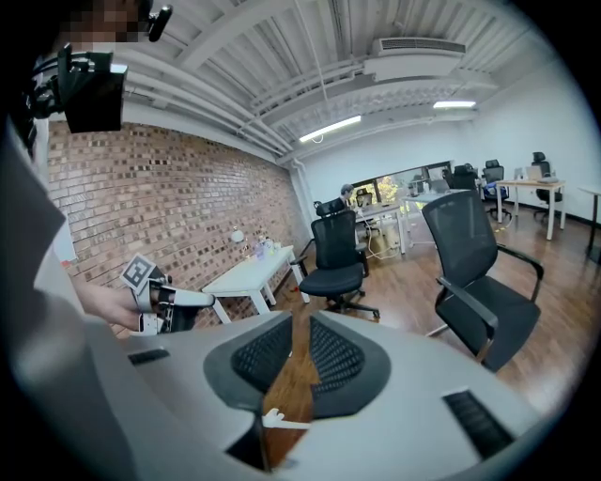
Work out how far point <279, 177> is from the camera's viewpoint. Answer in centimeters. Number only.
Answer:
328.9
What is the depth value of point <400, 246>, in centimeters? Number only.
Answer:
210.4
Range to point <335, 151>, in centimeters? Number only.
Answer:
347.0
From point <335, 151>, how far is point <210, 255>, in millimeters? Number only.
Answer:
3848
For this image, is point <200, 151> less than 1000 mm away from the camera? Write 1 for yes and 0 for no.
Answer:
0
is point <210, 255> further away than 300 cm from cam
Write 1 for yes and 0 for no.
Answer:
0
